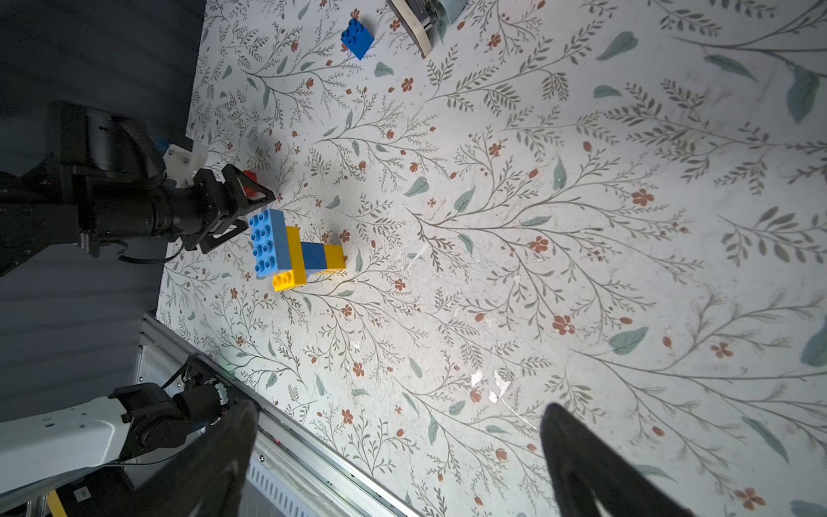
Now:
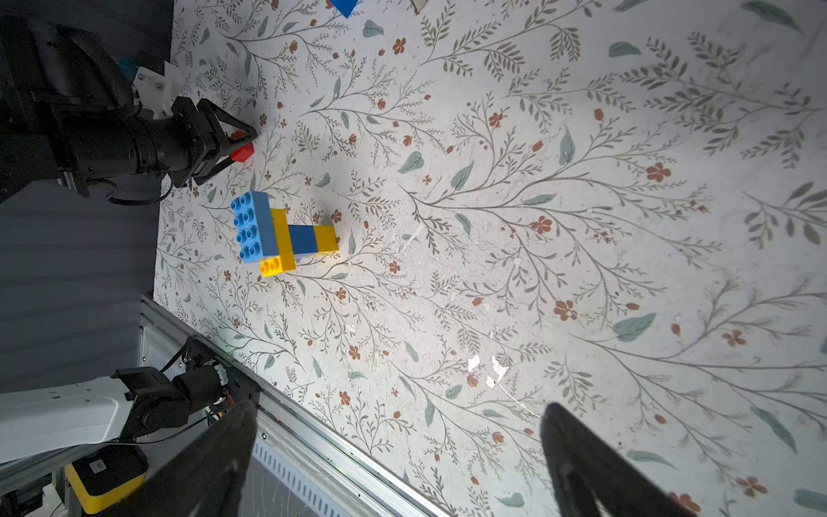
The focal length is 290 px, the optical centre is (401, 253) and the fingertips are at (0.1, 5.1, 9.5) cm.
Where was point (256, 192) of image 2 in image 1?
[273, 210]
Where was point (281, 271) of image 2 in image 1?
[292, 285]
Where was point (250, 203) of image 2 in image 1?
[267, 220]
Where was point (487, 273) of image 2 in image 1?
[489, 289]
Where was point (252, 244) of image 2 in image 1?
[268, 258]
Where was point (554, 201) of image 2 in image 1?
[549, 222]
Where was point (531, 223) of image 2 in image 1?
[529, 243]
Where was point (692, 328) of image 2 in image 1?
[682, 341]
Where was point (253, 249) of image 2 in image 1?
[268, 262]
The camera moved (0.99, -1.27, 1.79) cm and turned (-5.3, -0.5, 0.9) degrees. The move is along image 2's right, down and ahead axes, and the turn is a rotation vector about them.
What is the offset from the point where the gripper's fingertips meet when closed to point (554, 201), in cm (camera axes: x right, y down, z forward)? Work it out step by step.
Match in image 1: (549, 222)
Lens distortion: small
Corrected for the turn = (549, 222) rotated by (5.3, 0.5, -0.9) degrees = (554, 192)
Shift in y = 192 - 201 = -9 px, too small to triangulate
Depth ≈ 26.7 cm
Right of the camera ≈ 14.1 cm
Down from the camera ≈ -4.5 cm
From the fingertips = (right, down, depth) - fingertips = (14.1, -4.5, 26.7) - (0.1, 5.1, 9.5) = (14.0, -9.6, 17.2) cm
Between the fingers? no
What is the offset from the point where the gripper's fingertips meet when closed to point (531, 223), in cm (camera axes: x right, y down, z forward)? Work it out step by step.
Match in image 1: (529, 243)
Lens distortion: small
Corrected for the turn = (529, 243) rotated by (5.3, 0.5, -0.9) degrees = (533, 214)
Shift in y = 214 - 223 = -9 px, too small to triangulate
Depth ≈ 27.7 cm
Right of the camera ≈ 12.5 cm
Down from the camera ≈ -2.6 cm
From the fingertips = (right, down, depth) - fingertips = (12.5, -2.6, 27.7) - (0.1, 5.1, 9.5) = (12.4, -7.7, 18.2) cm
Between the fingers? no
